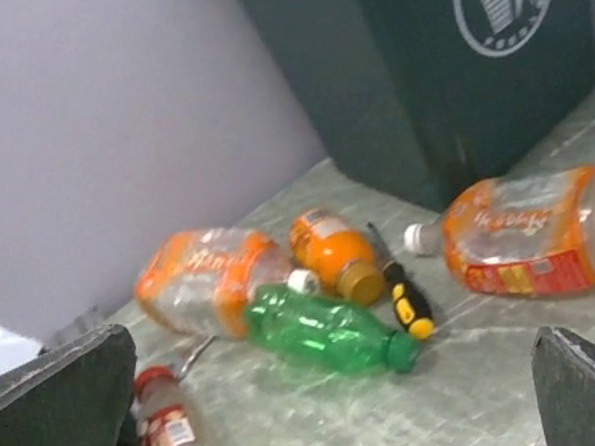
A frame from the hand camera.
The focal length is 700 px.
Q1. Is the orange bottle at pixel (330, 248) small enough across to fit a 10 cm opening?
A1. yes

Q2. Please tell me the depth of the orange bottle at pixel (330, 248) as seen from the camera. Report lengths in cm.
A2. 66.6 cm

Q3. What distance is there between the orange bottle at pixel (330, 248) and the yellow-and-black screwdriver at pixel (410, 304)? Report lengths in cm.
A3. 10.8 cm

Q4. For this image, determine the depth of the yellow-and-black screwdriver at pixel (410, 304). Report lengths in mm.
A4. 603 mm

